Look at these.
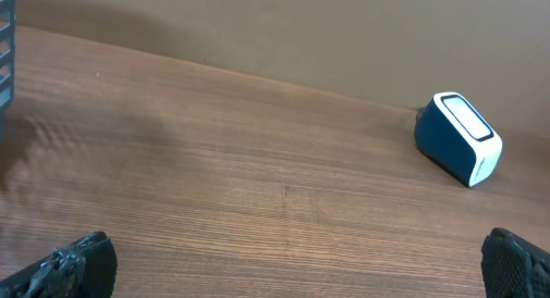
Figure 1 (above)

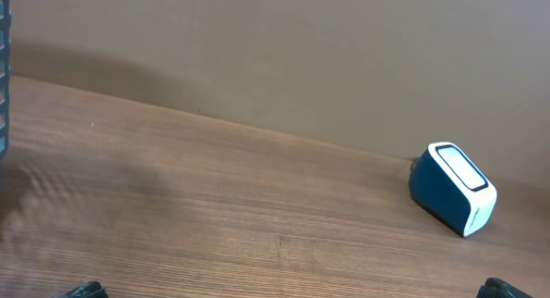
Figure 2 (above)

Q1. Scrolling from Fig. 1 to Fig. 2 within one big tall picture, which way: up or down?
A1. up

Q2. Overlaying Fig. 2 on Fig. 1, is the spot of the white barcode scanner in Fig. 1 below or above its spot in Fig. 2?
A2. above

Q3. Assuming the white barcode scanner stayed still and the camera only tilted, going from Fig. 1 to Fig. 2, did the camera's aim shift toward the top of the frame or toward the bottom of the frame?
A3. toward the top of the frame

